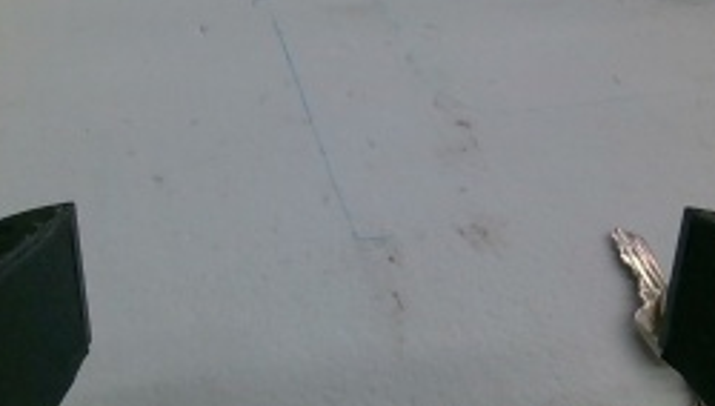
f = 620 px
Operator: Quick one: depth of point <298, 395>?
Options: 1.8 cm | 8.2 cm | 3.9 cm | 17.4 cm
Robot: 17.4 cm
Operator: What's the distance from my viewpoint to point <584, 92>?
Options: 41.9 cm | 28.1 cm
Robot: 28.1 cm
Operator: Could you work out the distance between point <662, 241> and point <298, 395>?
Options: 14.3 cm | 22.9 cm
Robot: 14.3 cm
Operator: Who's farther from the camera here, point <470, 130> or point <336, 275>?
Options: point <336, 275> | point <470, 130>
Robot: point <470, 130>
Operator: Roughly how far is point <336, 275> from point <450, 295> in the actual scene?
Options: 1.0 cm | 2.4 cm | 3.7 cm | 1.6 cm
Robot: 3.7 cm
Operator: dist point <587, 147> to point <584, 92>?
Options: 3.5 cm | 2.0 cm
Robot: 3.5 cm
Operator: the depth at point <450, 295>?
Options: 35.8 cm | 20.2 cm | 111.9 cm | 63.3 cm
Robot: 20.2 cm
